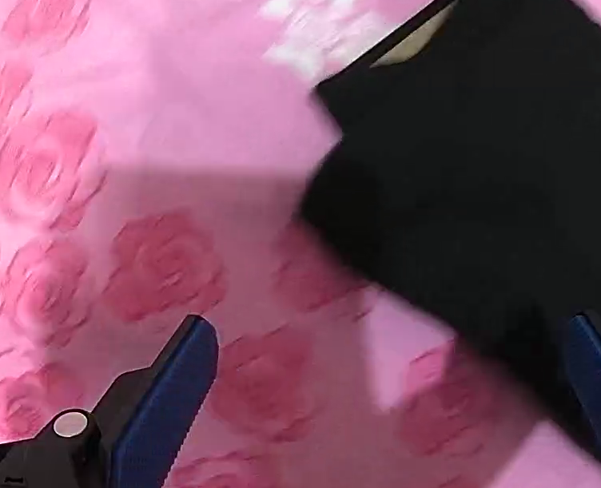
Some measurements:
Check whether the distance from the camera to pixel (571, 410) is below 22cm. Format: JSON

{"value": true}

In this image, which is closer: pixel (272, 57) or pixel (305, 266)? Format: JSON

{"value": "pixel (305, 266)"}

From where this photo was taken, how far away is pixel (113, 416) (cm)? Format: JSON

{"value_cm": 8.3}

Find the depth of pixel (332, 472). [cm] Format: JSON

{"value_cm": 13.4}

